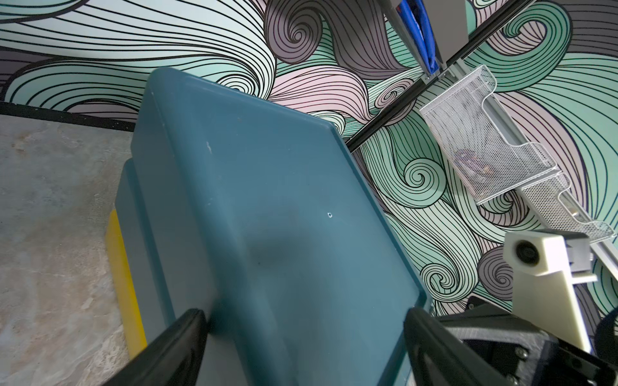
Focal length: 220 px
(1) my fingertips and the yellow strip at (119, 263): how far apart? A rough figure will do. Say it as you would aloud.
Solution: twenty-two centimetres
